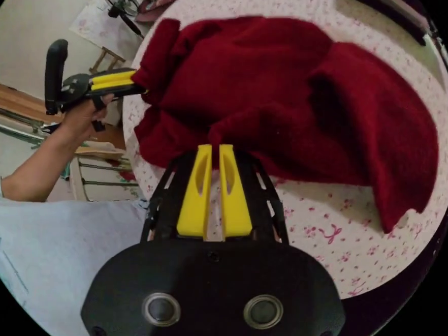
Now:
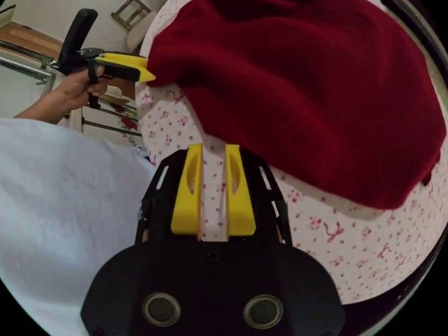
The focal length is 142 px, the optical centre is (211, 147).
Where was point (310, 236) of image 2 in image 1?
[308, 243]
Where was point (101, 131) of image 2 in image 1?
[102, 188]
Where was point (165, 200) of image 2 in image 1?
on the gripper
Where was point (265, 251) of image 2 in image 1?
on the gripper
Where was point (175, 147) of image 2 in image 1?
hidden
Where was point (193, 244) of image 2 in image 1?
on the gripper
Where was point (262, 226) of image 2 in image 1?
on the gripper
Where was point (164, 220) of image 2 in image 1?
on the gripper
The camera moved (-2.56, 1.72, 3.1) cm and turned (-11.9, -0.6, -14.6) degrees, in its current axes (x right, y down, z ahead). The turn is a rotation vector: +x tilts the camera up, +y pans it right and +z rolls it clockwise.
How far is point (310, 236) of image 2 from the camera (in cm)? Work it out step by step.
Same point in image 1: (308, 243)
Lens distortion: too large to triangulate
Estimated depth ≈ 14.0 cm
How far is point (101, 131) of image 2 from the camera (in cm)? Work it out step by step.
Same point in image 1: (102, 188)
Lens distortion: too large to triangulate
Estimated depth ≈ 55.5 cm
